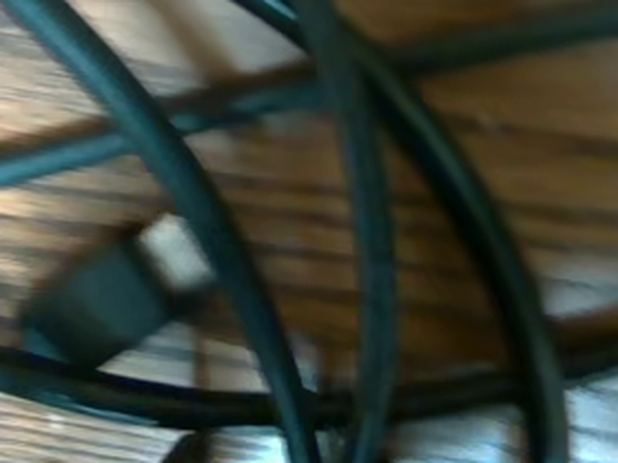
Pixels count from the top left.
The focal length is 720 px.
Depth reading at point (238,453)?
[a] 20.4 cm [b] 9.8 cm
[b] 9.8 cm
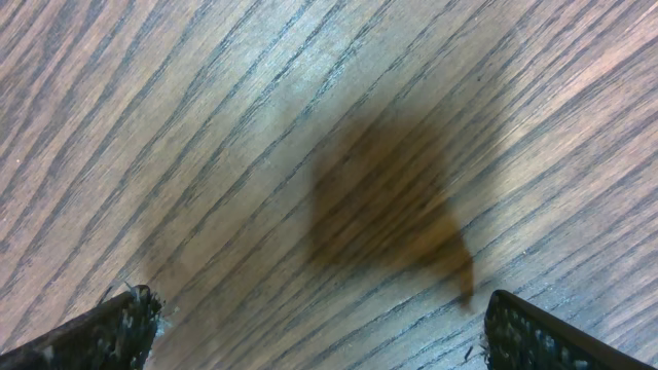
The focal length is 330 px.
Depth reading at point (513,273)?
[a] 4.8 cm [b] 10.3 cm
[b] 10.3 cm
